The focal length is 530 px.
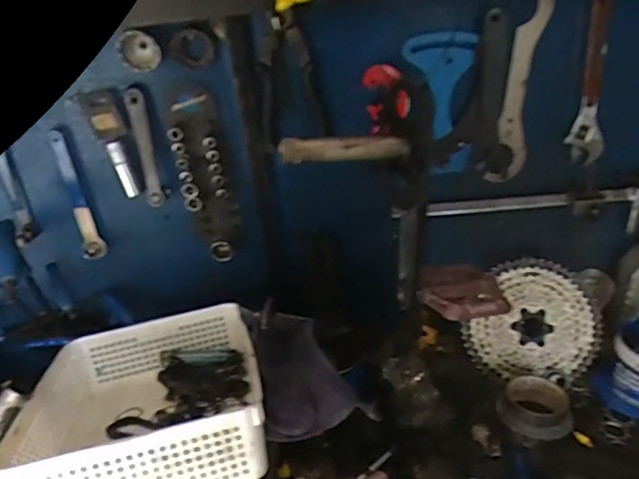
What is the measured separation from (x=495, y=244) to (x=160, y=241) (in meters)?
0.53

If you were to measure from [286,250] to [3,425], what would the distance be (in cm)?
41.9

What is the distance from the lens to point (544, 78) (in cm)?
65.9

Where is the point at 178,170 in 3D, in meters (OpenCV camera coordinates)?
(-0.199, -0.098, 0.764)

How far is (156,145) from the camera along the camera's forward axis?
29.98 inches

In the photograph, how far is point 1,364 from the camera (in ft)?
3.00

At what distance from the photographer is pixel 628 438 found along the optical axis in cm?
70.1

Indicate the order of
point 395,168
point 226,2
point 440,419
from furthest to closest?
point 440,419, point 395,168, point 226,2

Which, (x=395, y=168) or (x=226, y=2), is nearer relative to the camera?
(x=226, y=2)

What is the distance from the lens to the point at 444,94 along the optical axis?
0.74 metres

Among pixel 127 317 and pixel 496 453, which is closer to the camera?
pixel 496 453

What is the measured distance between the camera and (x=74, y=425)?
2.167 feet

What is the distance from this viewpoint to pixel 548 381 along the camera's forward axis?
764 millimetres

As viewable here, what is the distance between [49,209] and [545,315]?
752 millimetres

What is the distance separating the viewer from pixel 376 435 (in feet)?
2.44

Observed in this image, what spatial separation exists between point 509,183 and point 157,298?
0.57m

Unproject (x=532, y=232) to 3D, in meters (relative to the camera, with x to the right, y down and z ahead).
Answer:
(0.338, -0.011, 0.834)

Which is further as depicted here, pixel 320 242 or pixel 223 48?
pixel 320 242

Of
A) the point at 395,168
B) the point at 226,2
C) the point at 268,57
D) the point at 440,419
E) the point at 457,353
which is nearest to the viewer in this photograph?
the point at 226,2

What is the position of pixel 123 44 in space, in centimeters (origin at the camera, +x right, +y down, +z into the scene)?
(-23.7, -23.6, 65.6)

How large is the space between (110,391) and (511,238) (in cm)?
64.1

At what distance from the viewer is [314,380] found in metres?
0.67

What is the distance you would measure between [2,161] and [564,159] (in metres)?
0.82
